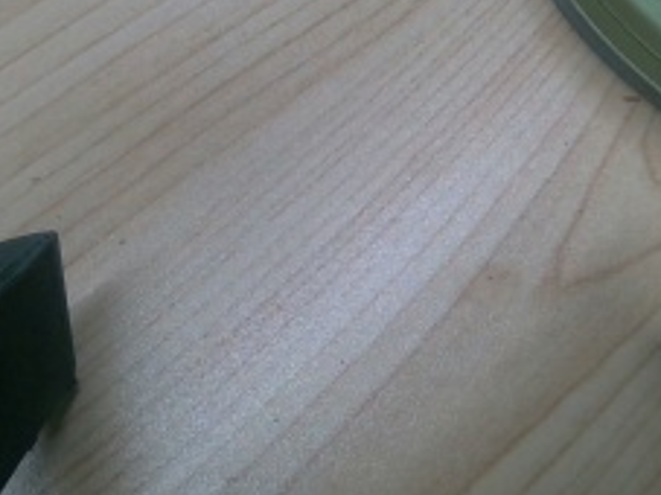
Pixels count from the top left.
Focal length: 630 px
Seen from the camera, which is farther off, the spot at pixel <420, 53> or the spot at pixel <624, 473>?
The spot at pixel <420, 53>, I'd say.
Any idea how far the spot at pixel <248, 88> is from the spot at pixel <548, 77>?
About 5.8 cm.
Give me the direct distance from the spot at pixel <167, 304> to the spot at pixel <420, 53>.
Best guess: 6.8 cm.
distance camera the spot at pixel <100, 310>
10.0 cm or so.
For this image, is the spot at pixel <167, 304> less than 7 cm away from the camera? Answer yes or no.
No.
what depth is the spot at pixel <251, 77> at
Maybe 11.9 cm.
Looking at this photo, what's the depth of the spot at pixel <548, 77>?
Roughly 12.2 cm from the viewpoint.
Estimate the camera's range to the spot at pixel <248, 88>.
11.8 cm from the camera.
